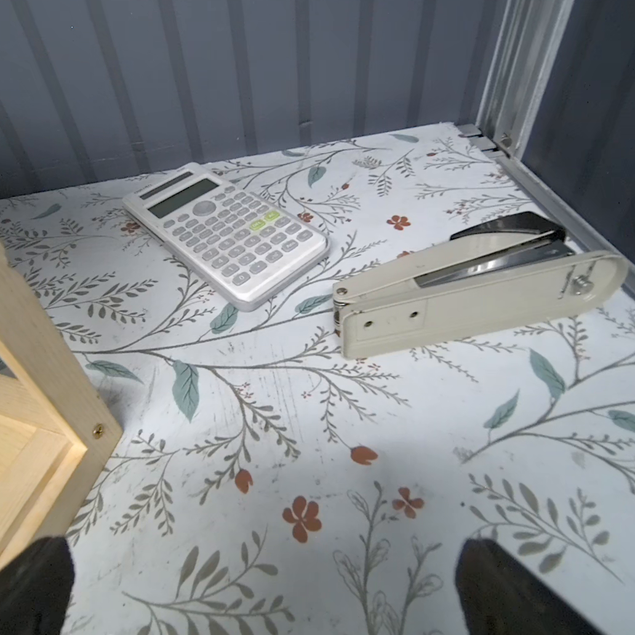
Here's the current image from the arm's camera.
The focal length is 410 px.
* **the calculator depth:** 300 millimetres.
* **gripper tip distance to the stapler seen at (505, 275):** 194 millimetres.
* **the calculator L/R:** Left.
